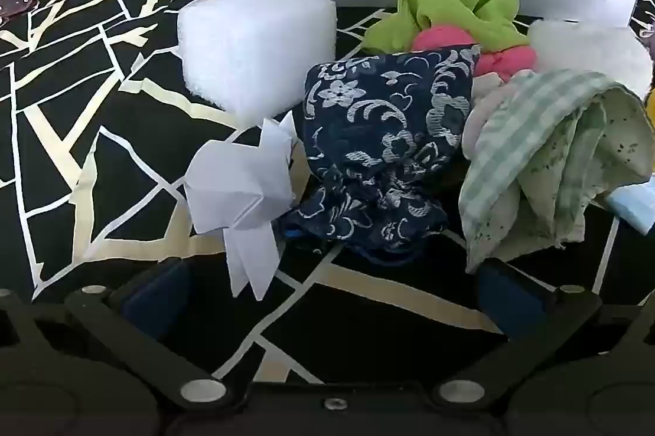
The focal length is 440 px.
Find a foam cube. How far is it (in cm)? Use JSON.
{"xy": [250, 42], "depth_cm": 18.3}
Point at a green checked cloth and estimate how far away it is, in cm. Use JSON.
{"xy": [572, 135], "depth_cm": 11.9}
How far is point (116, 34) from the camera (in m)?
0.28
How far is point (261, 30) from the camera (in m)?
0.18
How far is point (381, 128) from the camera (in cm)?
15.6
